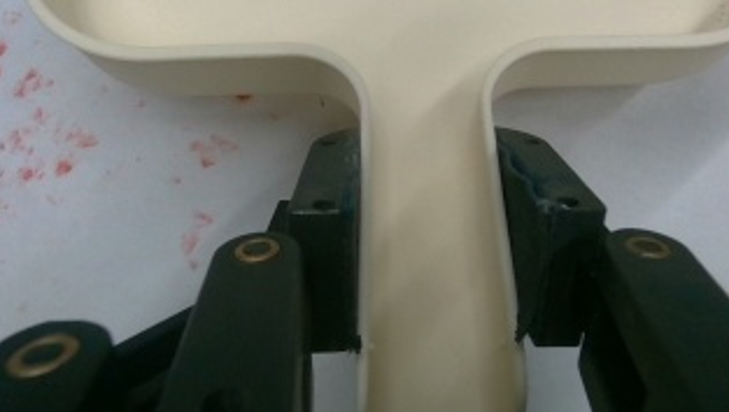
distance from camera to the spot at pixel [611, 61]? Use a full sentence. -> In camera coordinates, the spot at pixel [611, 61] has a depth of 3.9 inches.
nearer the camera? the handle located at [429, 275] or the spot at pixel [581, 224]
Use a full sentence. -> In the depth comparison of the handle located at [429, 275] and the spot at pixel [581, 224], the closer one is the spot at pixel [581, 224].
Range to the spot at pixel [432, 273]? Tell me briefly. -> The spot at pixel [432, 273] sits 3.8 inches from the camera.
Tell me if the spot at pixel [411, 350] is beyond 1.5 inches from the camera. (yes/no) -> Yes.
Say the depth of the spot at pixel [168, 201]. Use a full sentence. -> Looking through the camera, the spot at pixel [168, 201] is about 5.5 inches away.
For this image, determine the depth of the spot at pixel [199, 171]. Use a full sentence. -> Measured from the camera, the spot at pixel [199, 171] is 5.5 inches away.
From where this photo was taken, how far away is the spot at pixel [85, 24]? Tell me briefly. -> The depth of the spot at pixel [85, 24] is 4.7 inches.
